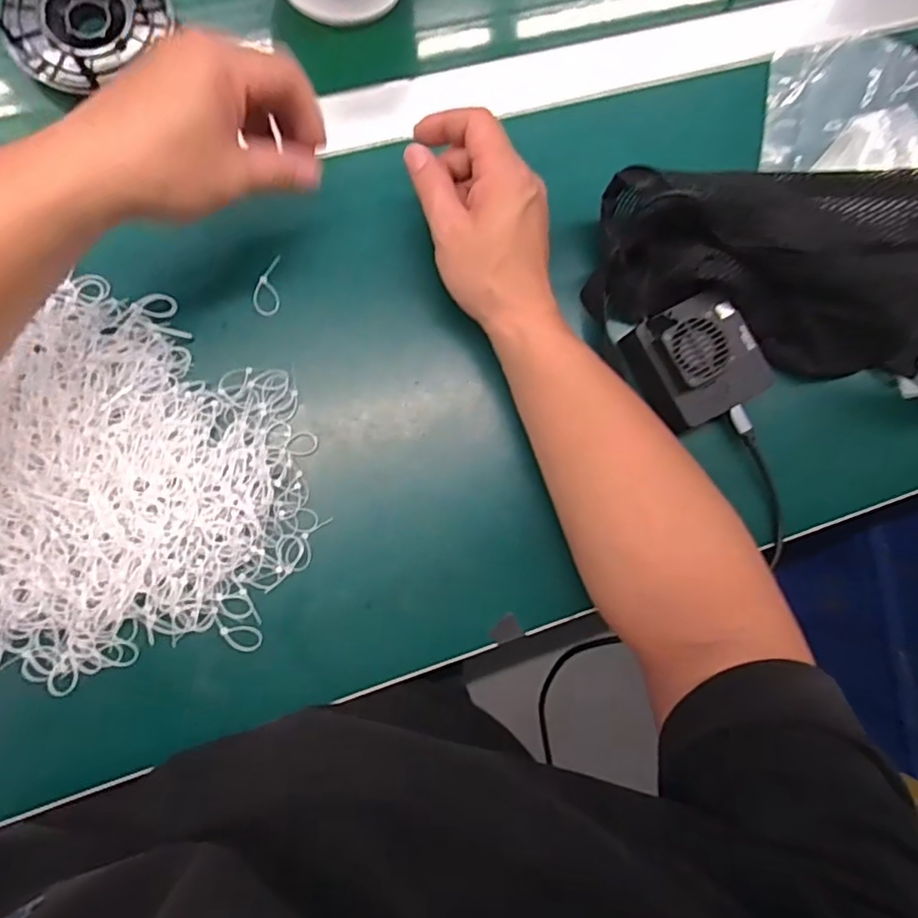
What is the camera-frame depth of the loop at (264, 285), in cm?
39.0
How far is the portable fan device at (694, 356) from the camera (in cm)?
39.5
